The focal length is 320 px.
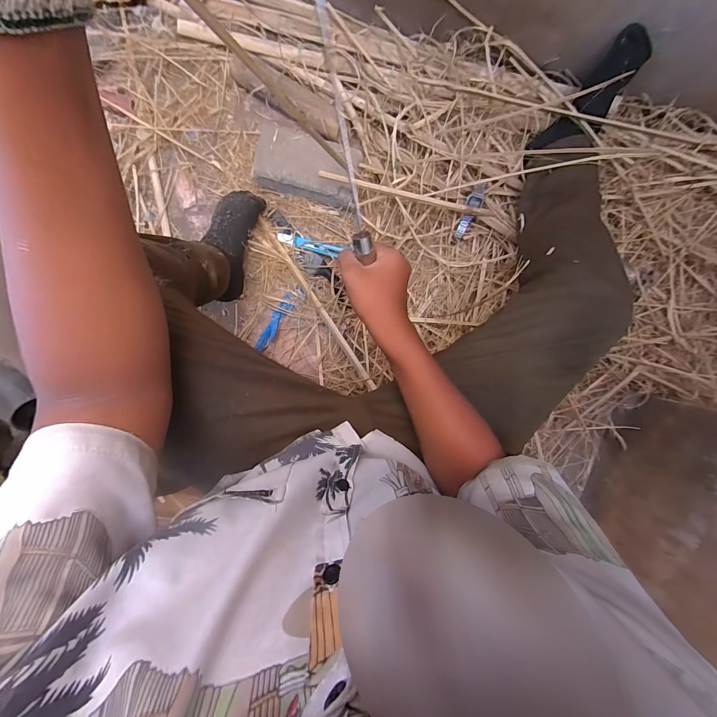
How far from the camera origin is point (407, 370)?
36.9 cm

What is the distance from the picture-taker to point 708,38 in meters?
0.513

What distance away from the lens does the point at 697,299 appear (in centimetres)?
66.8

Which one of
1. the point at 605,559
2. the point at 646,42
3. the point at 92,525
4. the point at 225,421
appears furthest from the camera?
the point at 646,42

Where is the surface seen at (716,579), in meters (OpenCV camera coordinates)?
(0.547, 0.337, 0.493)

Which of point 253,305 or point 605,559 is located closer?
point 605,559

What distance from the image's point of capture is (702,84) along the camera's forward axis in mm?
571

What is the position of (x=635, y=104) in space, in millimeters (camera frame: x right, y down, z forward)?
(548, -502, 638)

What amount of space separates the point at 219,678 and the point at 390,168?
72.8cm

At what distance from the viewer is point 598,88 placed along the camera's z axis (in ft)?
1.842

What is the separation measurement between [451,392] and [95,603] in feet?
1.056

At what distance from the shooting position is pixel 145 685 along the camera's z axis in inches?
5.63

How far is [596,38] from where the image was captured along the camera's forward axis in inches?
21.93

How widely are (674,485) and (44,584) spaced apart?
0.835 m

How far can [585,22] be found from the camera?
0.543 m

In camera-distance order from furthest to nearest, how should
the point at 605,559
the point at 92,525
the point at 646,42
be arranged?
1. the point at 646,42
2. the point at 605,559
3. the point at 92,525

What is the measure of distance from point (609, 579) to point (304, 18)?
0.968m

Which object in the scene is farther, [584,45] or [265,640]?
[584,45]

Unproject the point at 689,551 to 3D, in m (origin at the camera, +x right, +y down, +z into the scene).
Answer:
(0.550, 0.320, 0.536)

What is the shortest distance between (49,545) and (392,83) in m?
0.839

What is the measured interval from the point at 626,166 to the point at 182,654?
3.096 ft

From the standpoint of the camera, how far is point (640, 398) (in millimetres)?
670

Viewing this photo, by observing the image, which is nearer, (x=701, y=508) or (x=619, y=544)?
(x=701, y=508)
